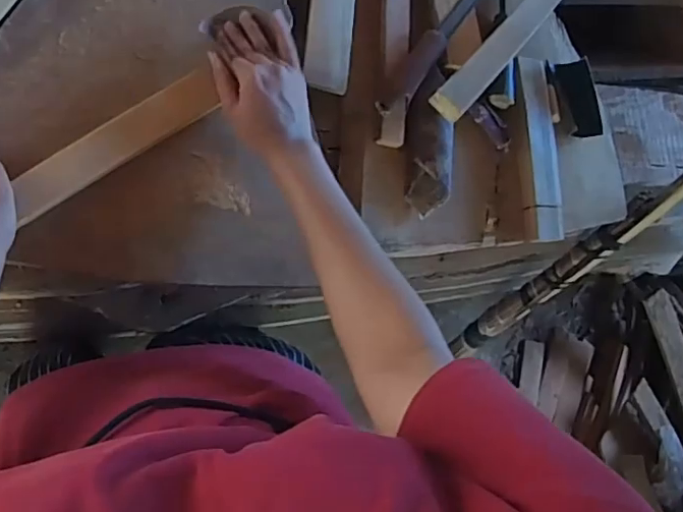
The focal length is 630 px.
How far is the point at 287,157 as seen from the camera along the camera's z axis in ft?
1.832

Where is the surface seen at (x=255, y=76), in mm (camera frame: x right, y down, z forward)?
(-73, -159, 537)

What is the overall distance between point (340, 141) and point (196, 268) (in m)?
0.212

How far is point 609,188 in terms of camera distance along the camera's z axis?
80.7 cm

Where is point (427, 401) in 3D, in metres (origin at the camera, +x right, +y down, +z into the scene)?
(0.056, 0.087, 0.375)

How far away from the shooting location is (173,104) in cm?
58.2

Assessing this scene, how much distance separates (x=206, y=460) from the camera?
29.8 centimetres

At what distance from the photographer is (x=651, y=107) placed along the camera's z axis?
0.883 metres

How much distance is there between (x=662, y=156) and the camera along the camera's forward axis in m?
0.890

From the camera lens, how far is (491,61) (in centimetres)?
67.2

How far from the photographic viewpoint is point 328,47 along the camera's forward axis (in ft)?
2.137

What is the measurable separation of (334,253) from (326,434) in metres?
0.216

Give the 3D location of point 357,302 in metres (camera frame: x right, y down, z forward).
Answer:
(0.013, 0.035, 0.487)

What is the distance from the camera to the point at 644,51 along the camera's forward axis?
1.521 m
